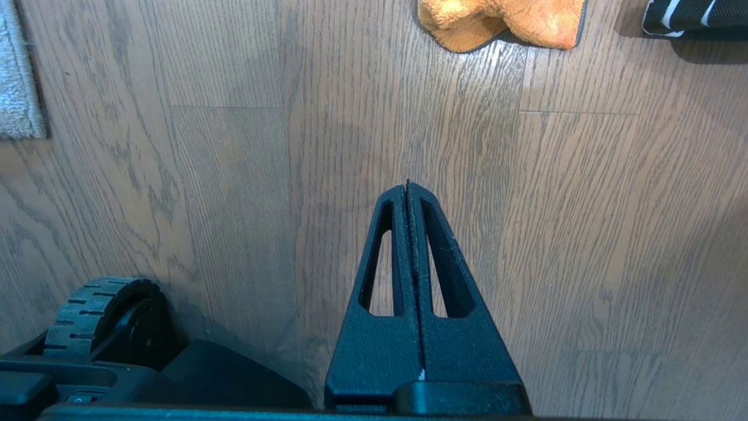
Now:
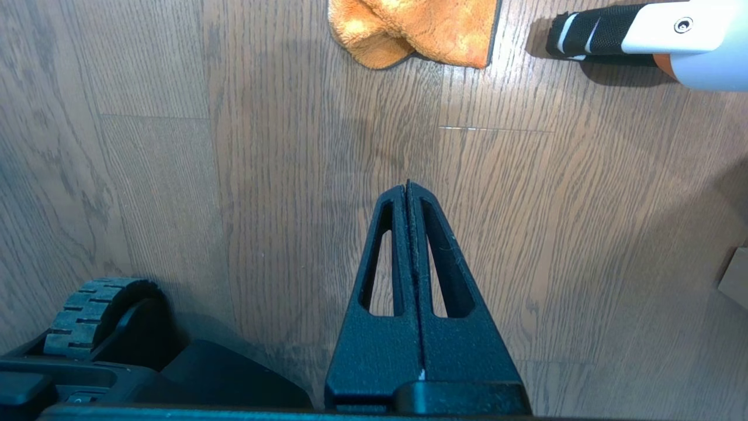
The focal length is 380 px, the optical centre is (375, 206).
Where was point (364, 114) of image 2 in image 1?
[444, 100]
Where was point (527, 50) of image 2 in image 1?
[616, 29]
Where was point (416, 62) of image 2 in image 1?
[500, 44]
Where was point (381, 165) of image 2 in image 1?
[458, 152]
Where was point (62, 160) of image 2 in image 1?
[130, 154]
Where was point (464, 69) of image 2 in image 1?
[549, 51]
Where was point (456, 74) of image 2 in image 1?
[540, 56]
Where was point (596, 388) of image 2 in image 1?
[668, 379]
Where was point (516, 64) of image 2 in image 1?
[603, 44]
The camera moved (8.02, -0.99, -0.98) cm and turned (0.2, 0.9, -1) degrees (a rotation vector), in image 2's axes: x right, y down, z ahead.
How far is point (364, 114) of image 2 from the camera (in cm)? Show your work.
Same point in image 1: (444, 100)
Lens distortion: small
With the camera's turn undone = (444, 100) rotated by (-0.2, -0.9, 1) degrees = (440, 103)
Shift in x = 440 − 364 = 76 px
Pixels from centre = 440 − 375 = 65 px
Depth = (focal length × move right − pixels from centre × move ahead) / shift = (380 × 8.02 − 65 × (-0.98)) / 76 = (3047.6 − (-63.7)) / 76 = 3111.3 / 76 = 40.9 cm
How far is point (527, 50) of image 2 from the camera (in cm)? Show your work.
Same point in image 1: (616, 29)
Lens distortion: small
With the camera's turn undone = (616, 29) rotated by (-0.2, -0.9, 1) degrees = (610, 36)
Shift in x = 610 − 527 = 83 px
Pixels from centre = 610 − 375 = 235 px
Depth = (focal length × move right − pixels from centre × move ahead) / shift = (380 × 8.02 − 235 × (-0.98)) / 83 = (3047.6 − (-230.3)) / 83 = 3277.9 / 83 = 39.5 cm
